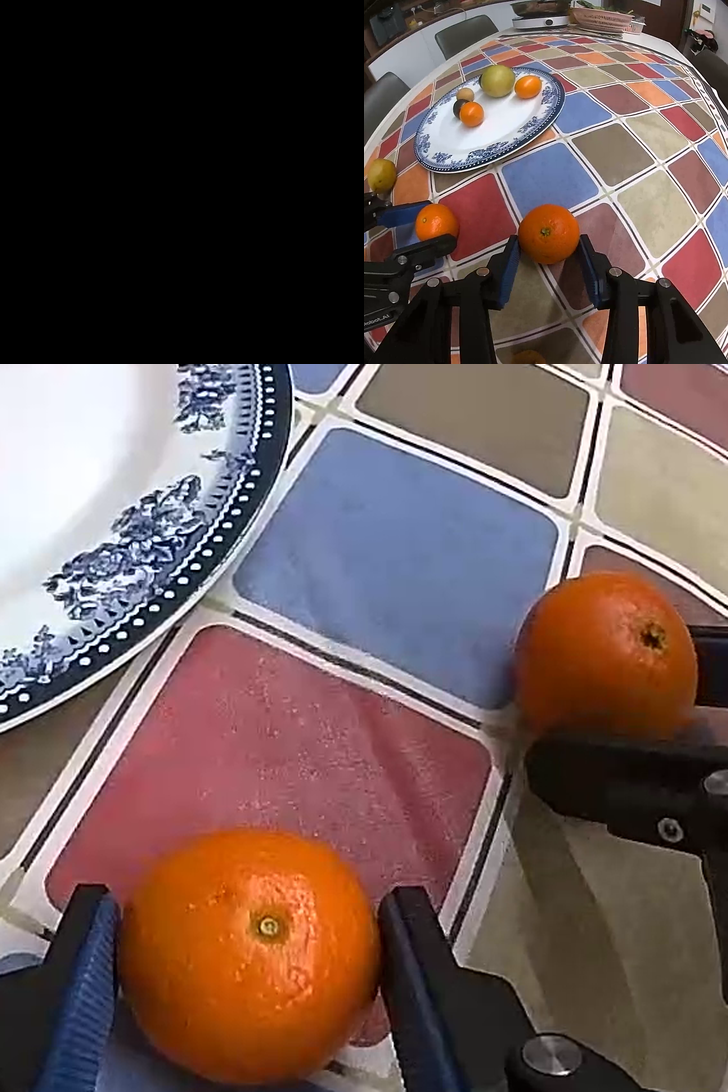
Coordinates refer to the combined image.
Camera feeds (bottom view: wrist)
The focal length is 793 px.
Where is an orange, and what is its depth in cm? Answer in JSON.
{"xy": [249, 952], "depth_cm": 10.2}
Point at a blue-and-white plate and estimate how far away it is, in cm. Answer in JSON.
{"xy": [27, 552], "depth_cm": 16.2}
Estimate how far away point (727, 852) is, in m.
0.10
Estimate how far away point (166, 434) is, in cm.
17.9
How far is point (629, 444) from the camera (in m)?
0.22
